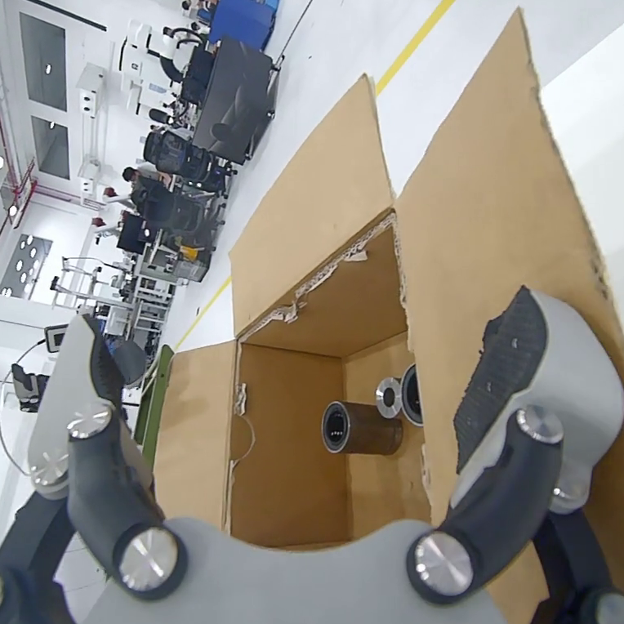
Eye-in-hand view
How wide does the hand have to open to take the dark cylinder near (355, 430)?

roughly 5.3 cm

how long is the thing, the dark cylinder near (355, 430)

roughly 8.6 cm

